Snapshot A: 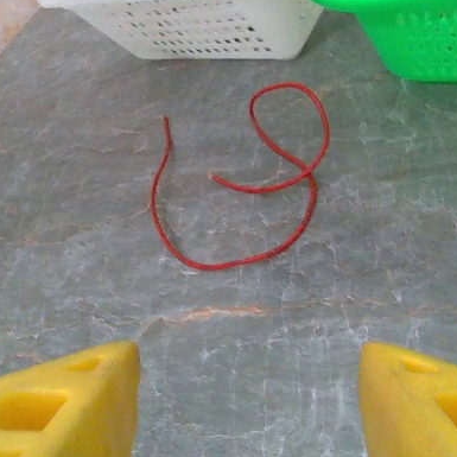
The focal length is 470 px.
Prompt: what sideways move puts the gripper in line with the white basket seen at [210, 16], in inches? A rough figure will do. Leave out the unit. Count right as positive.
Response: -1

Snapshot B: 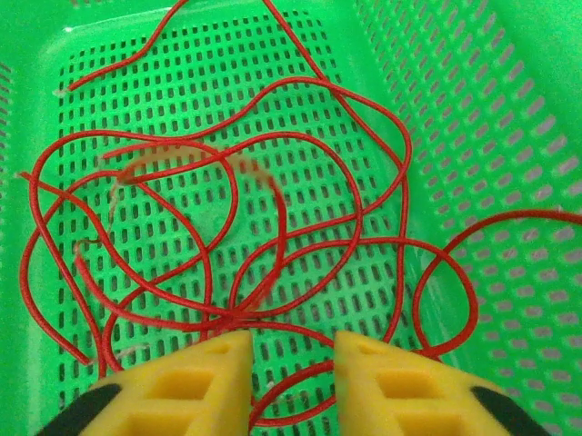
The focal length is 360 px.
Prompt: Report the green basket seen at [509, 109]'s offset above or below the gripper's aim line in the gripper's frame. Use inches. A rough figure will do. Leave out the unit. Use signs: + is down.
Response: -2

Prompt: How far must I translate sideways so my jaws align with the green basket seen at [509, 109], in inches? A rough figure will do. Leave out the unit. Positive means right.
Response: +3

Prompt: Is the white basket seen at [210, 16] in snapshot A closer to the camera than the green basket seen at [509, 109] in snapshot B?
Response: No.

